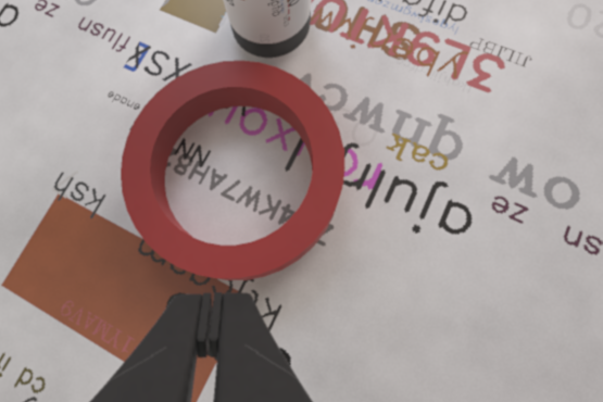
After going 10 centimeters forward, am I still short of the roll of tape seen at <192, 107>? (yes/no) Yes.
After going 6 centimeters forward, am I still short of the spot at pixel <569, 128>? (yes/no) Yes.
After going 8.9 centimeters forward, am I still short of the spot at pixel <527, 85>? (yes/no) Yes.
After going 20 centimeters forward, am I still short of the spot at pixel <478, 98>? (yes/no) No.
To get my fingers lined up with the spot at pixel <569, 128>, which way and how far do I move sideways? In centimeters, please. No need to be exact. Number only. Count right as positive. 17
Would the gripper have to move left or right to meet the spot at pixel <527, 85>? right
